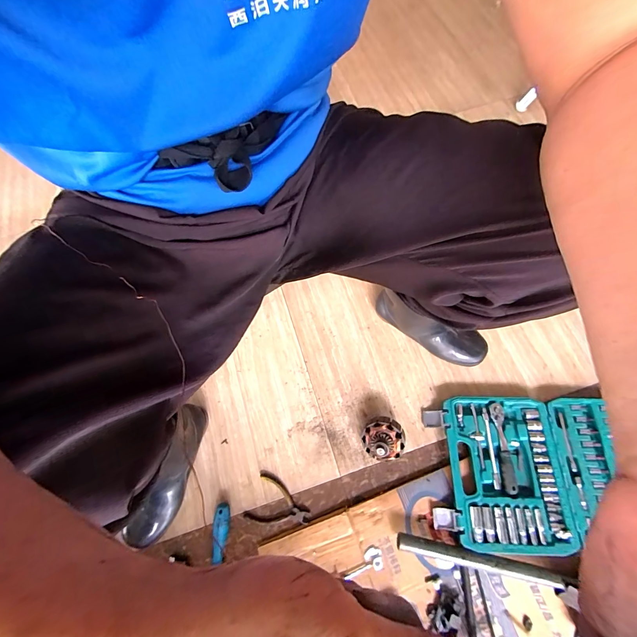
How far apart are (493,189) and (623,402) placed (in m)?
0.177

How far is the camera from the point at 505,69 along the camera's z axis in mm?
941

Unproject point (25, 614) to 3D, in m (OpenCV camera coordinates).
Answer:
(-0.090, 0.091, 0.095)

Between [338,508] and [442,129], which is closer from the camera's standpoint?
[442,129]

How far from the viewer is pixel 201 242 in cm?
34.1

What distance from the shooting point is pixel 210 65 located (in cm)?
20.3

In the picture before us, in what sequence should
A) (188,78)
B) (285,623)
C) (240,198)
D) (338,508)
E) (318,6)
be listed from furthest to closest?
(338,508), (240,198), (188,78), (318,6), (285,623)

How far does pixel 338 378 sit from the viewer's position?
25.85 inches

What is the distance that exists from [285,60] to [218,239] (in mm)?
192

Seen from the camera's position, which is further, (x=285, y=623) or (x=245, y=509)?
(x=245, y=509)

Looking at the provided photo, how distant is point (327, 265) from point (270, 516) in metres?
0.484

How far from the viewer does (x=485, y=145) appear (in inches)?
9.78

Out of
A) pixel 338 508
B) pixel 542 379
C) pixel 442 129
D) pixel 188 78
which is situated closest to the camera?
pixel 188 78

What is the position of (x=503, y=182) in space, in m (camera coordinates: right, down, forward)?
(0.139, -0.101, 0.230)

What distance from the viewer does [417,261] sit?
0.303m

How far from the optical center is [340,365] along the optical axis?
665 millimetres

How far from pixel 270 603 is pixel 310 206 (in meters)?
0.357

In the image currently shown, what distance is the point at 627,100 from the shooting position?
0.459 feet

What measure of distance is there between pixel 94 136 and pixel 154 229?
10.6 cm

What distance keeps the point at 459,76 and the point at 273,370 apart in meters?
1.058

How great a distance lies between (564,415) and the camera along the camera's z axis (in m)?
0.601

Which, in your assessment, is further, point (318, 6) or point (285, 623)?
point (318, 6)

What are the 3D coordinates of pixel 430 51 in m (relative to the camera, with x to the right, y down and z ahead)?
(0.367, -0.872, 1.003)
